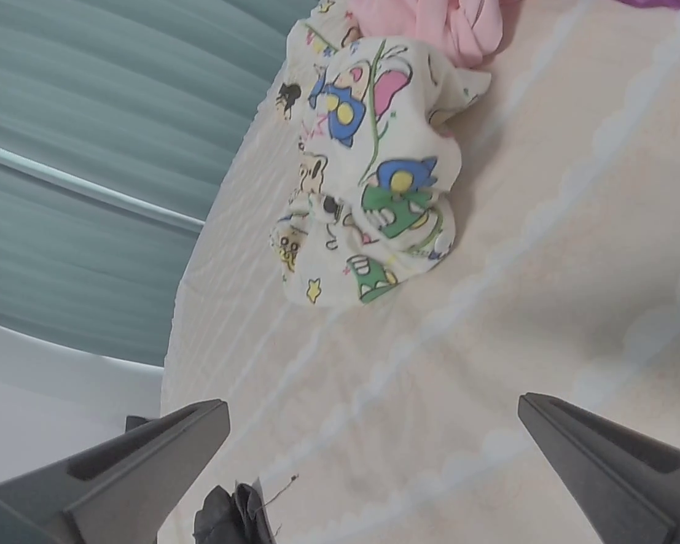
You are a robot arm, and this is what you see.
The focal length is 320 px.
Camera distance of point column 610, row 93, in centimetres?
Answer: 11.5 centimetres
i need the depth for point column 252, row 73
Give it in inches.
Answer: 48.8 inches
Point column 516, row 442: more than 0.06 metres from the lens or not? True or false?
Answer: True
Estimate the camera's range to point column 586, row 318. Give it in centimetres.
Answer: 11.5 centimetres
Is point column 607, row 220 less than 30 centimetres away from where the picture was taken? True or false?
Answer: True
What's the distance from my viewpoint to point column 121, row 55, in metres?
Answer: 1.023 metres
